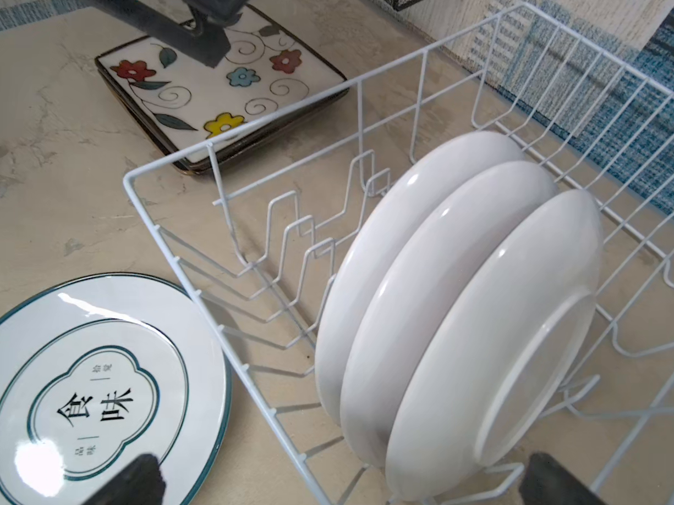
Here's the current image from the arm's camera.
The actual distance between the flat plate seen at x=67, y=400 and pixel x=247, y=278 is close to 16.0 centimeters.
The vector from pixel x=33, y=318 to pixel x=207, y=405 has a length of 15.5 centimeters.
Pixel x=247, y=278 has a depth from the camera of 34.7 centimeters.
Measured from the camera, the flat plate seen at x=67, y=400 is 27.6 centimeters away.
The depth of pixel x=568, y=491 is 7.5 centimeters.
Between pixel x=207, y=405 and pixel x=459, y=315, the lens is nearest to pixel x=459, y=315.
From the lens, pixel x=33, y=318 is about 29.4 centimeters away.
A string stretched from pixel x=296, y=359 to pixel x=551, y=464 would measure 24.4 centimeters.
